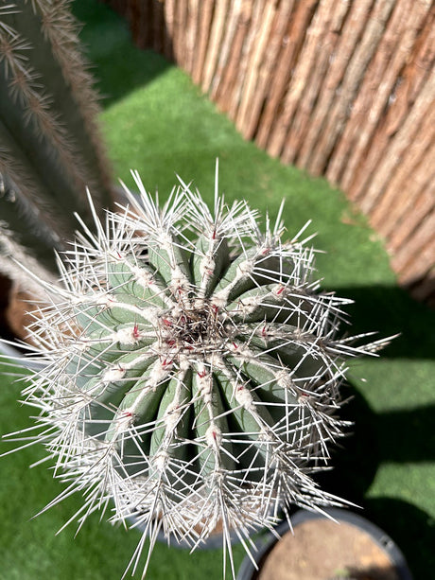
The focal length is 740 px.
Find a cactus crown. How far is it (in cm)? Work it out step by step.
Pixel: (190, 370)
Edges: (173, 191), (233, 571)
Size in the image = √((233 - 173)² + (571 - 191)²) = 385 px
Real size ≈ 28.0 cm
Distance from the camera = focal length · real size / size in the image = 740 · 28.0 / 385 = 53.8 cm
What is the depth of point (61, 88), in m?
0.62
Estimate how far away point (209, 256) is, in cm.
54.0
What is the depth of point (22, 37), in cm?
56.1
